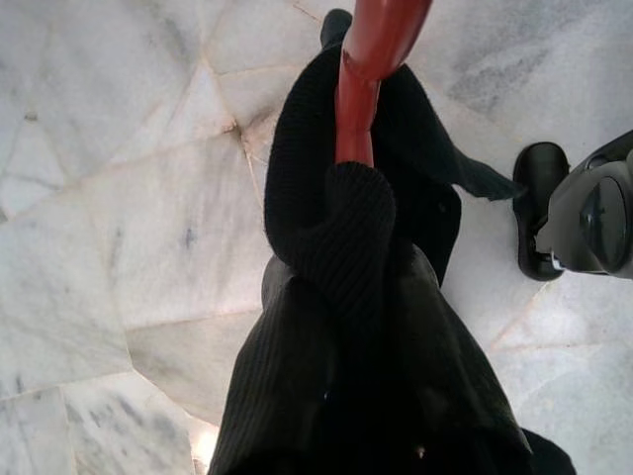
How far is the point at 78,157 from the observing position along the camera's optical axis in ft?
2.573

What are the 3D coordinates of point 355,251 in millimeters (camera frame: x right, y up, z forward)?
(6, -2, 63)

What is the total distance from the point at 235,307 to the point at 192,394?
8.28 inches

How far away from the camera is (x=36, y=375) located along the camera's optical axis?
900 millimetres

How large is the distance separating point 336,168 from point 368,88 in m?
0.024

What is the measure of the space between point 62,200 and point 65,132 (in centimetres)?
13.6

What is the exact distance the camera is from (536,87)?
57.3cm

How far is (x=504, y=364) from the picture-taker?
2.098 feet

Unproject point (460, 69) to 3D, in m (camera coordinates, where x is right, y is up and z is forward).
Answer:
(0.212, 0.254, 0.594)

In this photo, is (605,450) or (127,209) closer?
(605,450)

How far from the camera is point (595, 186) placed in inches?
11.19

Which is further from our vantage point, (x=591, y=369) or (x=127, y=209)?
(x=127, y=209)

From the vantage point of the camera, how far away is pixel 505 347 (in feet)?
2.088

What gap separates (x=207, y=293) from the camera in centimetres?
74.2

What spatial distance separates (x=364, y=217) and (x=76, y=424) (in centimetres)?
106.3

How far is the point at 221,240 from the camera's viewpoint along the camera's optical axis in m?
0.718

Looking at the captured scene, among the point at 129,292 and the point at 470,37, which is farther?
the point at 129,292

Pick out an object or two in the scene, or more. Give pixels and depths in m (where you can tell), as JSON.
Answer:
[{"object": "dark ribbed knit garment", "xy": [336, 297], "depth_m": 0.062}, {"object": "glossy red hanger", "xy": [370, 58]}]
